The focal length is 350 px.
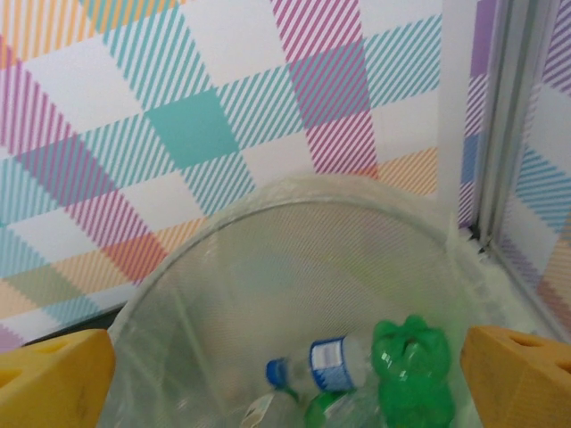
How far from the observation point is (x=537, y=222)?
480 mm

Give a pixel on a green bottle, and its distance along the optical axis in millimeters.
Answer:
(410,370), 264 millimeters

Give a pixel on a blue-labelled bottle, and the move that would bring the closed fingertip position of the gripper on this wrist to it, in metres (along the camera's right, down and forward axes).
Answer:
[335,361], offset (0.056, 0.120, 0.278)

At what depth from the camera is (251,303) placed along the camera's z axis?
14.31 inches

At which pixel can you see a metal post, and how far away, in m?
[504,116], 0.437 m

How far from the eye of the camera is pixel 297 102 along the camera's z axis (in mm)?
425

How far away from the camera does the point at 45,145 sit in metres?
0.42

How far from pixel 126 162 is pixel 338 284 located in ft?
1.00

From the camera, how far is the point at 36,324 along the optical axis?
63.5cm

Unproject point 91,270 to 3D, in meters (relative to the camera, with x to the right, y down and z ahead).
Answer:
(-0.308, 0.090, 0.565)

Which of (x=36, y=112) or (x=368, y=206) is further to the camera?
(x=36, y=112)

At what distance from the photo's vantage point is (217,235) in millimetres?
317

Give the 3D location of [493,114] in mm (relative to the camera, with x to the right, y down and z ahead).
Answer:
(275, -131, 450)

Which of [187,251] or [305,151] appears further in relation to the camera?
[305,151]

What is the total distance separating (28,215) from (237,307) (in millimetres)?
342

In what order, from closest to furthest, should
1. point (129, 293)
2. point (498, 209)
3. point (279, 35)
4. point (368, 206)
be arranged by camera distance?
point (368, 206) → point (279, 35) → point (498, 209) → point (129, 293)

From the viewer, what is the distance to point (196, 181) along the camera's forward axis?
0.48 meters

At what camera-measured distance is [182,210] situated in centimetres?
51.0

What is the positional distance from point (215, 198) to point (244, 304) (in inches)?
7.56

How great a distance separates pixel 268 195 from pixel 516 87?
33.3cm
